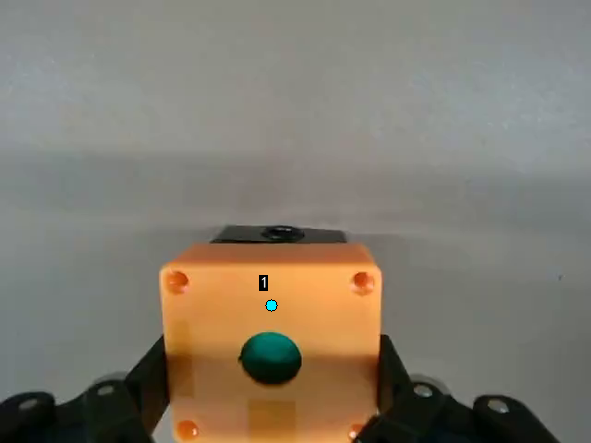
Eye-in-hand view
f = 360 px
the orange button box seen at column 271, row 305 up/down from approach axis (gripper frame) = up by 2.6 cm
